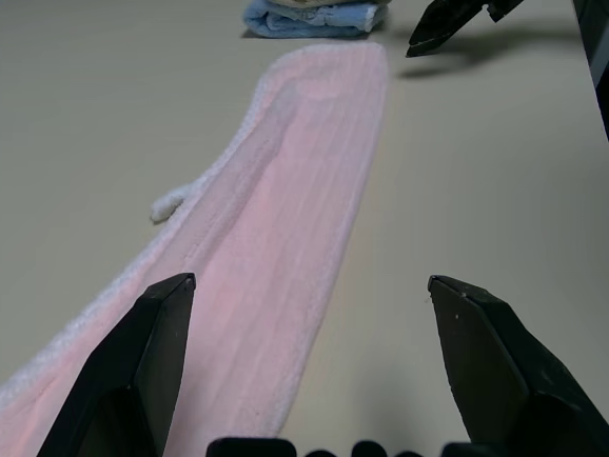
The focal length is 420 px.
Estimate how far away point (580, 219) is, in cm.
22.9
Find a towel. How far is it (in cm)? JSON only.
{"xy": [270, 20], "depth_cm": 49.7}
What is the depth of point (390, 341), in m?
0.188
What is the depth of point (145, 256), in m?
0.232
